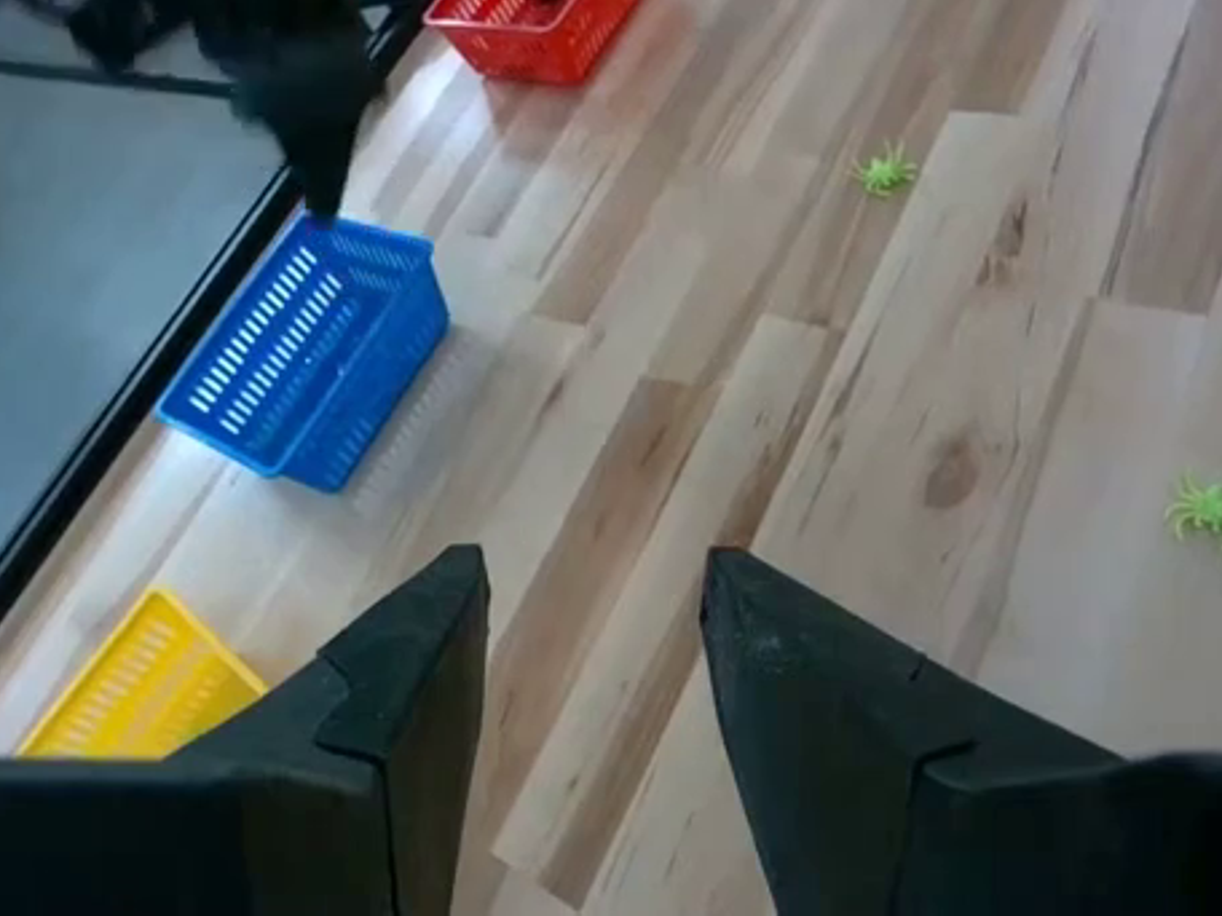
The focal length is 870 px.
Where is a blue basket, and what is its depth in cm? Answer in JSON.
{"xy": [314, 352], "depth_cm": 54.6}
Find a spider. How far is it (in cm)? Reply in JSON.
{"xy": [1207, 510], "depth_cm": 31.5}
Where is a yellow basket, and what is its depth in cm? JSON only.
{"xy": [164, 684], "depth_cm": 43.6}
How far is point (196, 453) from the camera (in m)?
0.545
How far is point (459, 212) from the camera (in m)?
0.561
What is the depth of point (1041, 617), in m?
0.321
